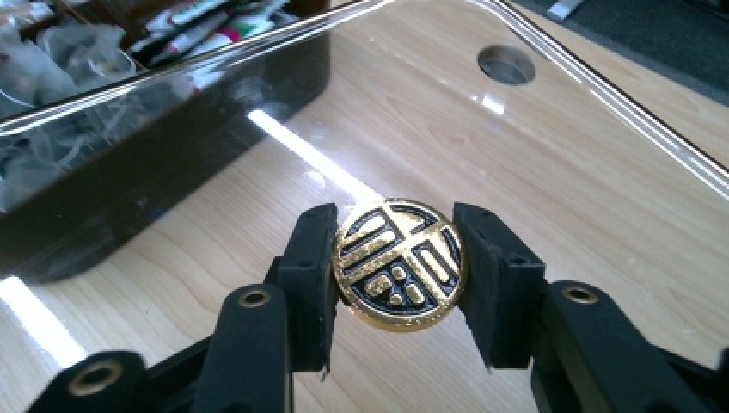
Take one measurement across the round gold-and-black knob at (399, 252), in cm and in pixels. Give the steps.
Real span ≈ 3.1 cm
Endpoints: (399, 198), (399, 327)
Span in pixels = 327 - 198 = 129 px
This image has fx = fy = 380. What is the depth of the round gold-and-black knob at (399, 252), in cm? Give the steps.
Depth = focal length · real span / span in pixels = 380 · 3.1 / 129 = 9.1 cm
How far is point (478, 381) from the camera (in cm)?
19.0
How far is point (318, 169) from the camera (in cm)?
24.7
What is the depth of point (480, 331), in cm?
8.1
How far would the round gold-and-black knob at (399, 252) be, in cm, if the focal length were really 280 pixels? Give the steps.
Depth = focal length · real span / span in pixels = 280 · 3.1 / 129 = 6.7 cm
